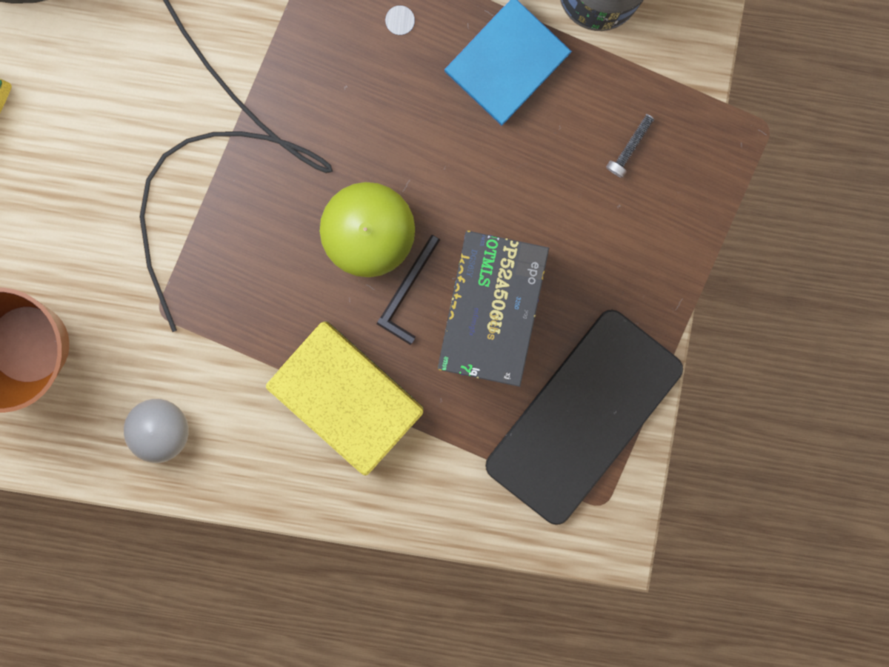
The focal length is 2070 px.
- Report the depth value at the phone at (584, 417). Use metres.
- about 1.56 m
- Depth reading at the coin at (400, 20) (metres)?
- about 1.56 m
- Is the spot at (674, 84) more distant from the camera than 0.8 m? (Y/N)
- Y
